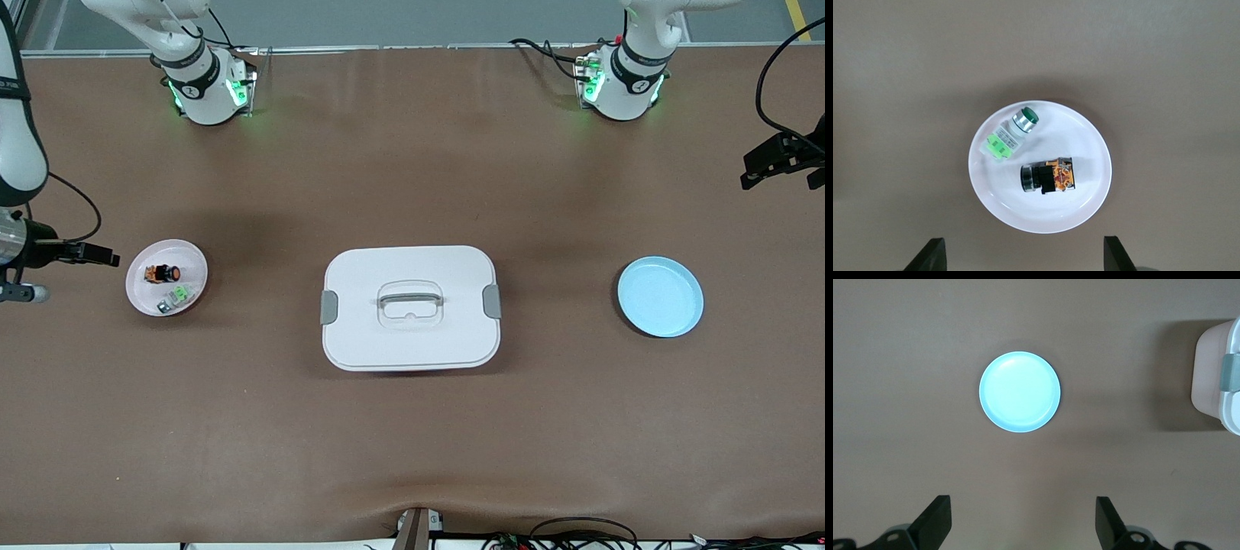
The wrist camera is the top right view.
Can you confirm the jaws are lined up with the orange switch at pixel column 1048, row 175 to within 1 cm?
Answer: No.
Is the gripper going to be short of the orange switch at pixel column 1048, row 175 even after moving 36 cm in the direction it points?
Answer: No.
